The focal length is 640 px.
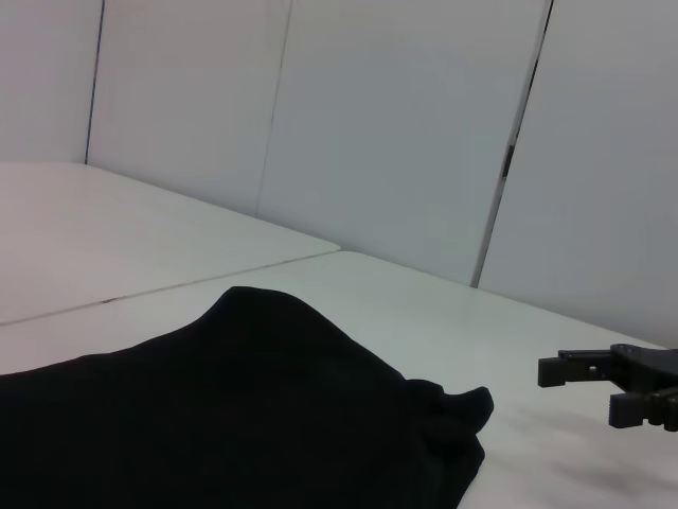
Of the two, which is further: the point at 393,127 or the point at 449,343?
the point at 393,127

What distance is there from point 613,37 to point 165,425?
2.272 ft

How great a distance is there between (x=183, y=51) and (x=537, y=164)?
0.603 meters

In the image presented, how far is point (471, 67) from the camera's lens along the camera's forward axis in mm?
859

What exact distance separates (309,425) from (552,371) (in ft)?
0.560

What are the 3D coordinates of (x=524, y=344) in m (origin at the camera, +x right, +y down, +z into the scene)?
(0.205, 0.091, 0.688)

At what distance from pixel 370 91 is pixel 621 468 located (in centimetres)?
63.0

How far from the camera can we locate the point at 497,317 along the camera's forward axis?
2.510ft

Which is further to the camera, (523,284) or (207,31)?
(207,31)

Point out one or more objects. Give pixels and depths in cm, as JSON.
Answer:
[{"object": "shirt", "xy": [212, 423], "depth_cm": 39.8}]

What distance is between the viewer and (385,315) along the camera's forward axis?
0.691 meters

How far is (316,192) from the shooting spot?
0.991 metres

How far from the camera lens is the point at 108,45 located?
1139 millimetres

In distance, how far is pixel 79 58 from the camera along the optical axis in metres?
1.119

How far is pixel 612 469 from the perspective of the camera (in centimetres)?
45.1

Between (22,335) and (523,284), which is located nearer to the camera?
(22,335)

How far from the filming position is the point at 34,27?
3.393 ft

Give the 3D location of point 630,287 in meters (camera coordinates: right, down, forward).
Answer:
(0.368, 0.036, 0.801)
